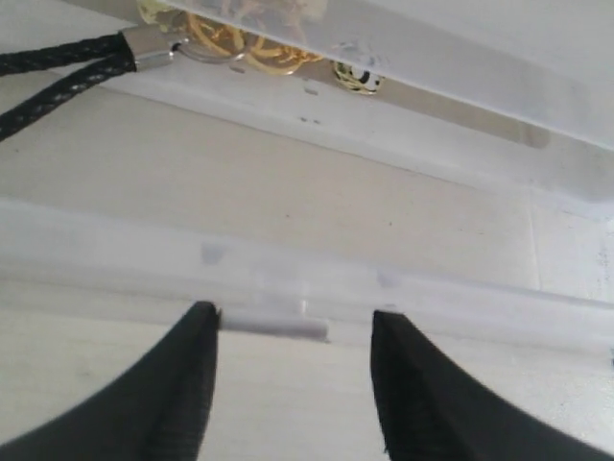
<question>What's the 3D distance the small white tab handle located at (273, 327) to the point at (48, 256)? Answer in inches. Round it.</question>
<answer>3</answer>
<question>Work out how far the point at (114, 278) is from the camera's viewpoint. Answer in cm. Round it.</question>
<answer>15</answer>
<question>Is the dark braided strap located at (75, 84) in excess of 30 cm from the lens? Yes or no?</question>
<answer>No</answer>
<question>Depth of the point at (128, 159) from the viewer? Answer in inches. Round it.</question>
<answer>6</answer>
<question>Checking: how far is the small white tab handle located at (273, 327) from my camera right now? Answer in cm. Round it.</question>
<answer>16</answer>
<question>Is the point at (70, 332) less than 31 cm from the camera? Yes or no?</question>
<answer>Yes</answer>
